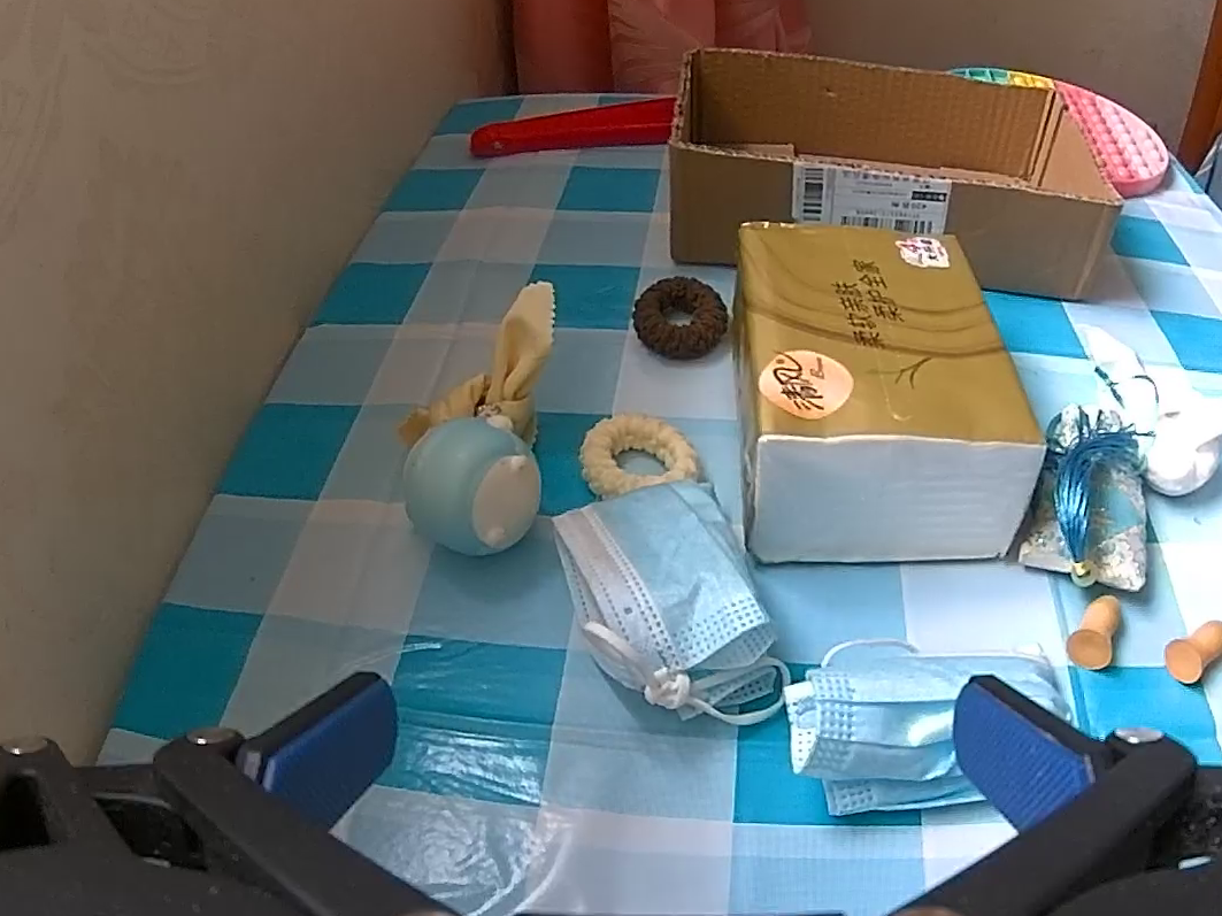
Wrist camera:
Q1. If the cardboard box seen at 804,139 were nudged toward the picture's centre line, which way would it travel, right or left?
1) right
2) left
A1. 2

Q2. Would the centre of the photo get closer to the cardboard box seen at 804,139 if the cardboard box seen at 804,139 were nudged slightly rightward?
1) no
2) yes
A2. 1

